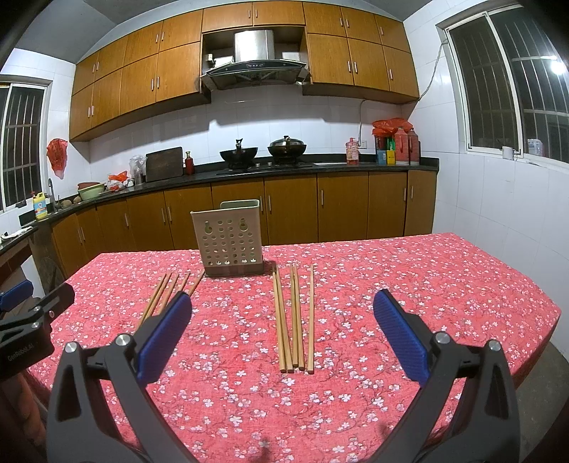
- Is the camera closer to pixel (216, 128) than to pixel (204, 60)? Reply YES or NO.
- NO.
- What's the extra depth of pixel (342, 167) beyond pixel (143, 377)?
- Roughly 5.0ft.
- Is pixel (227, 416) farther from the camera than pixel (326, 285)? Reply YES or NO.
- NO.
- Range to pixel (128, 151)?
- Roughly 5.9ft.
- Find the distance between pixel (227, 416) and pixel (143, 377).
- Roughly 0.6ft.
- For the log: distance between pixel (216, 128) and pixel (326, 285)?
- Roughly 6.4ft.
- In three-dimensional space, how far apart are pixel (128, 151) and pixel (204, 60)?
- Roughly 4.1ft.
